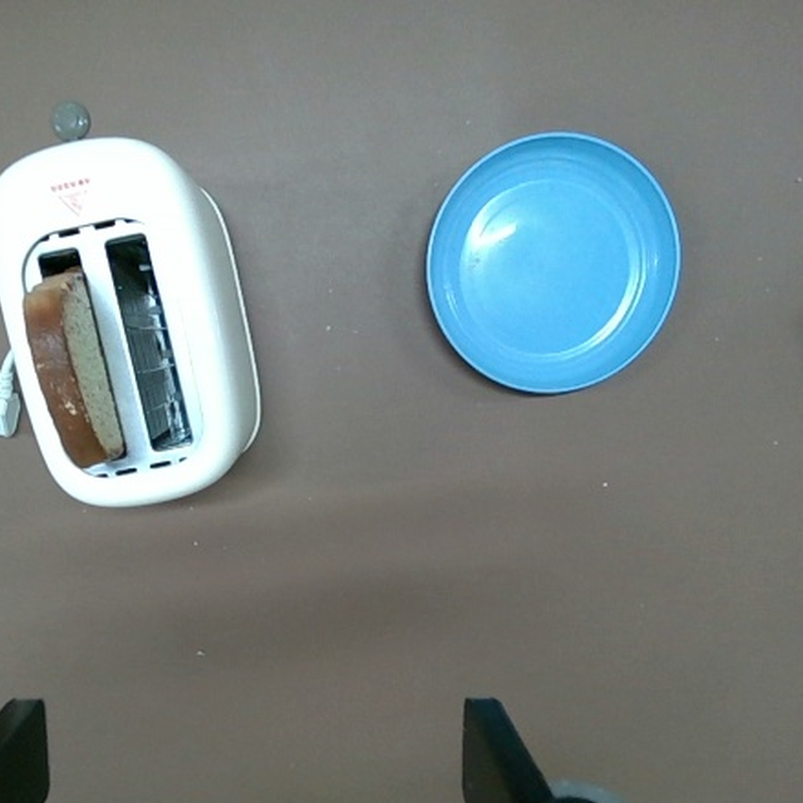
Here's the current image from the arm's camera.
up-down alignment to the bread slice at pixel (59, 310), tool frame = 0.11 meters up
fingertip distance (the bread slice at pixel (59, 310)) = 0.27 meters
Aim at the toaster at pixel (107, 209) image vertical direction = up
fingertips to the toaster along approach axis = 0.27 meters
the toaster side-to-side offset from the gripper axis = 0.10 meters left
